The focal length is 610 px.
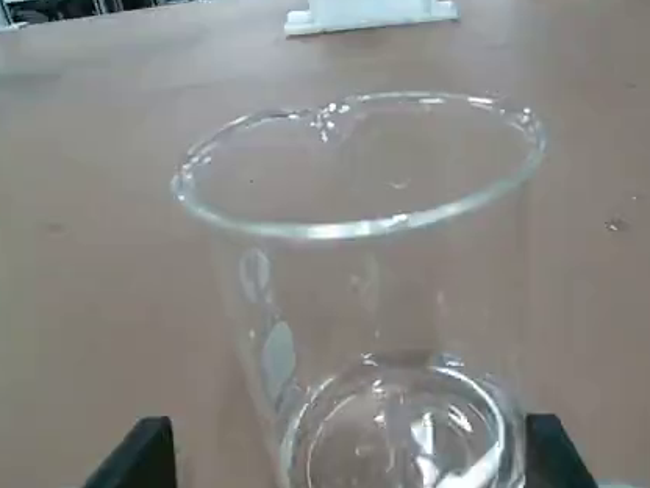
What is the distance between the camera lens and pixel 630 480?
0.513 feet

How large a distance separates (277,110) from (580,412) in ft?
1.22

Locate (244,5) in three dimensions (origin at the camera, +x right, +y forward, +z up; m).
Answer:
(-0.147, 1.104, 0.438)

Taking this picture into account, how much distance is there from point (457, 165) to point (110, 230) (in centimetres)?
19.2

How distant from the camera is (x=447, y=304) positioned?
0.738 feet

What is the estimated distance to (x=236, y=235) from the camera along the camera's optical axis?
0.862 ft

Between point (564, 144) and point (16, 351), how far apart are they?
30.0 centimetres

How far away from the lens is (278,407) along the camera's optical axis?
200 millimetres

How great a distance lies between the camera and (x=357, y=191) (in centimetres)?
29.4

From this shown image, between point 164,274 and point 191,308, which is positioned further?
point 164,274

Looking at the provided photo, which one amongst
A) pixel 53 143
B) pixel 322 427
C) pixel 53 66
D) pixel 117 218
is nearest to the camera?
pixel 322 427

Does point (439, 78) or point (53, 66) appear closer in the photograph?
point (439, 78)

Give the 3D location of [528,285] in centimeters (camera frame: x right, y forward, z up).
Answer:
(8.1, 23.6, -1.7)

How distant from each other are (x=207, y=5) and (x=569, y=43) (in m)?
0.82

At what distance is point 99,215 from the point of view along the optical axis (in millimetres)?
362

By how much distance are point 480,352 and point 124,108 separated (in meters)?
0.47

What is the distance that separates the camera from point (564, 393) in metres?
0.19

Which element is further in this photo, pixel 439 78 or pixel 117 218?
pixel 439 78

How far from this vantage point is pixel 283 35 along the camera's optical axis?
2.583 feet

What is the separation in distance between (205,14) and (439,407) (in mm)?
1023

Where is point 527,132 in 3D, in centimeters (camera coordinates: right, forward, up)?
(12.1, 35.0, 6.7)

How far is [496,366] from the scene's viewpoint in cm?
20.0

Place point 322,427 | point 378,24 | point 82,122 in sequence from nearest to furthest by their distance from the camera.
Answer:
1. point 322,427
2. point 82,122
3. point 378,24
